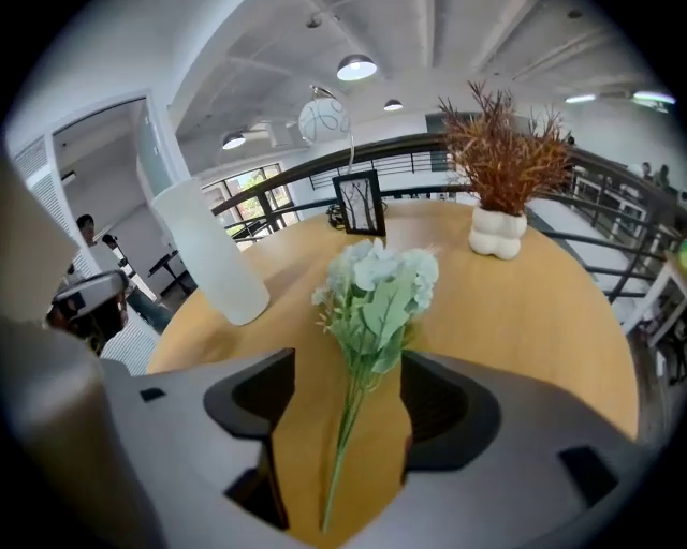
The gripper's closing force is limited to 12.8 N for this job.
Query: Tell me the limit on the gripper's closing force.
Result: The gripper's closing force is limited to 12.8 N.
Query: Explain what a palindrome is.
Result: A palindrome is a word or phrase that reads the same backwards as forwards.
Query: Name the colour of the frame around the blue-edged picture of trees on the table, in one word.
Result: Black-edged.
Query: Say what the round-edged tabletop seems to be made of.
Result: The tabletop seems to be made of wood.
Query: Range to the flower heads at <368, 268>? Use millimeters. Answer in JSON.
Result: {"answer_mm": 128}
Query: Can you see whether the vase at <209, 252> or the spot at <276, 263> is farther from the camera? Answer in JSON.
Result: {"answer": "spot at <276, 263>"}
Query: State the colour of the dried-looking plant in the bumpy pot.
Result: The plant is reddish brown.
